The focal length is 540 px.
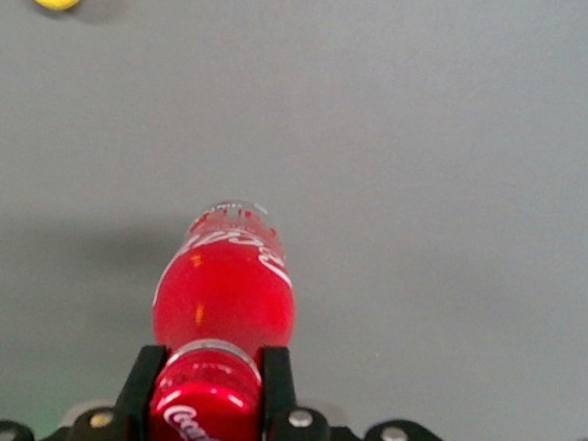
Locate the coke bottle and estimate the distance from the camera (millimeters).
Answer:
(221,291), 163 millimeters

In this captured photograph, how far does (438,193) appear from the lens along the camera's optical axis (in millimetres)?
522

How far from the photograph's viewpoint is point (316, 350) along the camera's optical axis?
0.55 meters

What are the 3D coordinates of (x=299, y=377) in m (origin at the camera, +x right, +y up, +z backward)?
(0.004, -0.158, -0.561)

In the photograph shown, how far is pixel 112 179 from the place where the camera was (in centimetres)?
48.6

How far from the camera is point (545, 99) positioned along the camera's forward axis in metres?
0.51

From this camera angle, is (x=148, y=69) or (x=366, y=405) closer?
(x=148, y=69)

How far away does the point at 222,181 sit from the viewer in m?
0.50

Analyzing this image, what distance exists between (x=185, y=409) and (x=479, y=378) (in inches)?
20.72

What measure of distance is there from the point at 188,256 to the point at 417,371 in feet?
1.46

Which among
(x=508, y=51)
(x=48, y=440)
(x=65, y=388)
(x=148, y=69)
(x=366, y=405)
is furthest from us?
(x=366, y=405)

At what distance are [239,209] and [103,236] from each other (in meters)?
0.31

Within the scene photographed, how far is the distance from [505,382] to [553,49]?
0.33 metres

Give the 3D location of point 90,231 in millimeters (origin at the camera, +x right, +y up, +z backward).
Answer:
(-193, -10, -497)

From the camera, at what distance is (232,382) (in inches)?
4.65

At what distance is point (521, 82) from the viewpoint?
0.50m

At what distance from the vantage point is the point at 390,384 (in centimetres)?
57.3

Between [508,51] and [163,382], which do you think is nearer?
[163,382]
